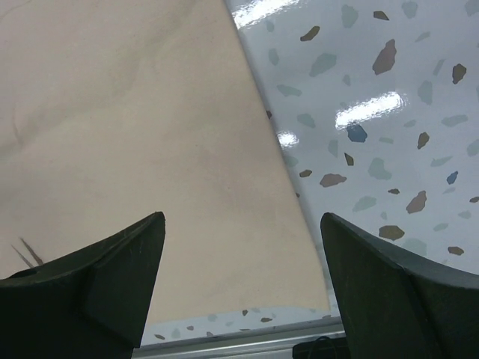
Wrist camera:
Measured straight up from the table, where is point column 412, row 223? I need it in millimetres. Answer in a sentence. Its height is 0 millimeters.
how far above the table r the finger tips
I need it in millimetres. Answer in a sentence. I'd estimate 106 millimeters.
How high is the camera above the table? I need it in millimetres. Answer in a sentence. The camera is at 230 millimeters.
